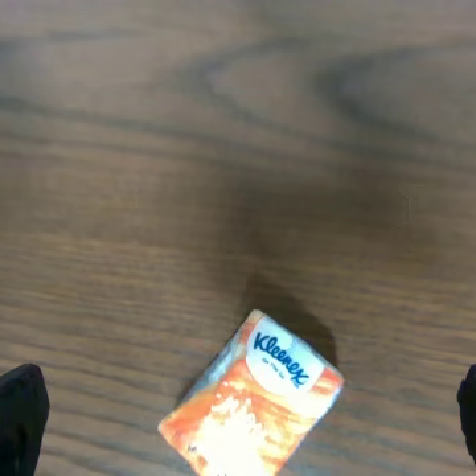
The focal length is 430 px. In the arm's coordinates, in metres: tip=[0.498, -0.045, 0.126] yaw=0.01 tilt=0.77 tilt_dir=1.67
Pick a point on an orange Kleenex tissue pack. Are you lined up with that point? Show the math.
Orange Kleenex tissue pack: pixel (265, 392)
Where the gripper would land if it went straight down: (264, 383)
Gap right in the picture ≈ 0.000 m
Gap up in the picture ≈ -0.003 m
Picture right, in the arm's axes = (cos(yaw), sin(yaw)) = (cos(0.01), sin(0.01)) = (1.000, 0.010)
Picture up, in the arm's axes = (-sin(yaw), cos(yaw)) = (-0.010, 1.000)
Move = gap right · picture right + gap up · picture up = 0.000 · (1.000, 0.010) + (-0.003) · (-0.010, 1.000) = (0.000, -0.003) m
New position = tip + move = (0.498, -0.045) + (0.000, -0.003) = (0.498, -0.048) m
Length of the move = √(0.000² + (-0.003)²) = 0.003 m
Lined up (within 0.02 m)? 0.003 < 0.02, so yes
